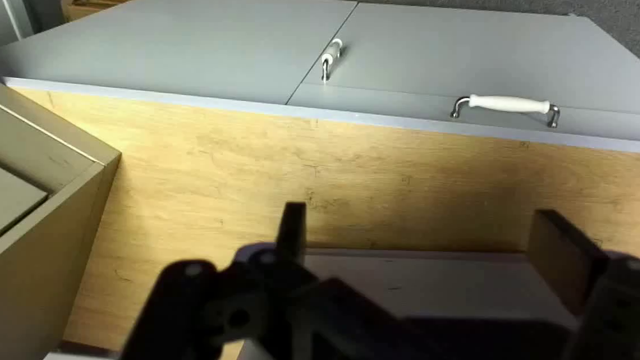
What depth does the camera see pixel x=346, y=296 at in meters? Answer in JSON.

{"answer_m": 0.092}

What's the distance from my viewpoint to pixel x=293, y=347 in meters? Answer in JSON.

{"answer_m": 0.100}

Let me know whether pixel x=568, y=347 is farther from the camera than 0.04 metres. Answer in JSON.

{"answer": true}

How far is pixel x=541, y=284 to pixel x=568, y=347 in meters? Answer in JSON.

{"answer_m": 0.455}

